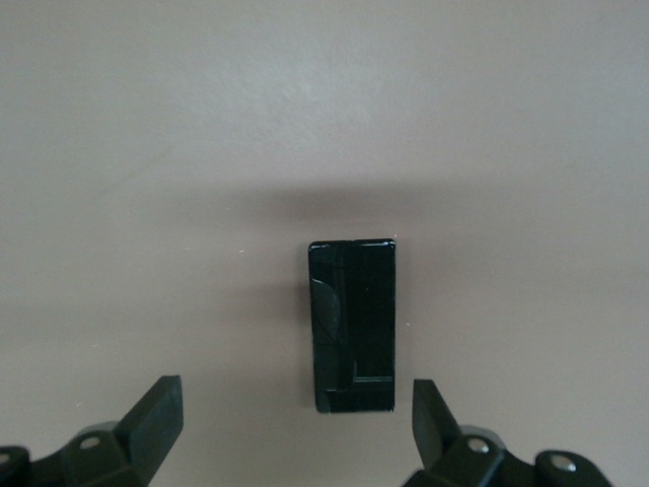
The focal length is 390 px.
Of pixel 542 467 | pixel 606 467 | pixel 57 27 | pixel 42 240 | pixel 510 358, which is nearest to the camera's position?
pixel 542 467

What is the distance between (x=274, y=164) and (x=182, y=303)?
0.143 meters

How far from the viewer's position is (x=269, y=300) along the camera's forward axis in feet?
1.109

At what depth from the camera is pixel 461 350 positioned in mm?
353

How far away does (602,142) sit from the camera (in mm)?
313

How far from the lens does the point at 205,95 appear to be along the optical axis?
0.297 meters

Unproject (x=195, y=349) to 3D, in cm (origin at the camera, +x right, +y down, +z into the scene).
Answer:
(-11.7, 9.2, 34.6)

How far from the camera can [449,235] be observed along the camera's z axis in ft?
1.077

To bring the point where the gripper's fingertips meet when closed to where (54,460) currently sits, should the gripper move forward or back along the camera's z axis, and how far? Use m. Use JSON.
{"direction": "back", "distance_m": 0.060}

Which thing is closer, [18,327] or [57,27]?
[57,27]

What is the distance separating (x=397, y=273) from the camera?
335 mm

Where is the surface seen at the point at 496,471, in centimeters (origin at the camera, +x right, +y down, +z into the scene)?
(4.2, 5.6, 9.6)

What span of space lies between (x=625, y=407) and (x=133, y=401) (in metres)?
0.462

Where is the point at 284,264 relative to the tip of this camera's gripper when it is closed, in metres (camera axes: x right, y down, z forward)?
(-0.025, -0.044, 0.167)

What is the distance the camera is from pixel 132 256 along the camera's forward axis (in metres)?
0.325

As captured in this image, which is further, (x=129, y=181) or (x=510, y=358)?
(x=510, y=358)

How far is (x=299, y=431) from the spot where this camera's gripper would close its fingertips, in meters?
0.237

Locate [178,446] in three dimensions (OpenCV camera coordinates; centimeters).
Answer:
(-14.0, 19.1, 36.9)

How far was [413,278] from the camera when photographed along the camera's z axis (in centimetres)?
33.7

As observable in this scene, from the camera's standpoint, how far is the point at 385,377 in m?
0.344

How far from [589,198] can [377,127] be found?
18.7 centimetres

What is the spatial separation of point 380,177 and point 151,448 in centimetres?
24.6

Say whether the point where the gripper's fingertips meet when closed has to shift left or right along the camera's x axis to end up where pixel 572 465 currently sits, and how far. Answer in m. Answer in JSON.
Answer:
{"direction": "right", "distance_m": 0.070}

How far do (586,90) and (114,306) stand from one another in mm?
424

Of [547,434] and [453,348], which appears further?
[547,434]

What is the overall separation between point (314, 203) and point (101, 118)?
176 mm

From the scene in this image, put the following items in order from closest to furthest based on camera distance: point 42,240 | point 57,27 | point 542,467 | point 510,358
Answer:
point 542,467
point 57,27
point 42,240
point 510,358
